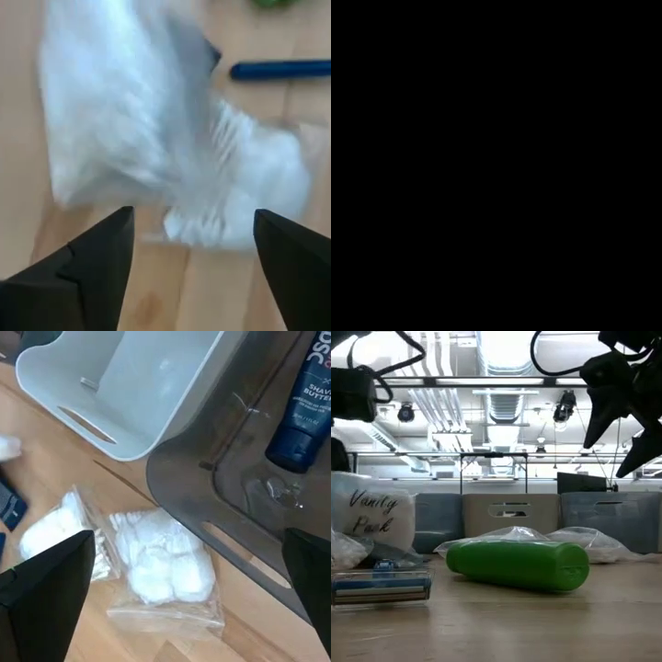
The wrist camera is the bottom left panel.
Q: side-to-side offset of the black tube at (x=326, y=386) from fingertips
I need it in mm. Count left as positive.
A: -87
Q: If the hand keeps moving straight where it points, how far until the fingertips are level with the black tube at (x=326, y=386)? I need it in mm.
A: 101
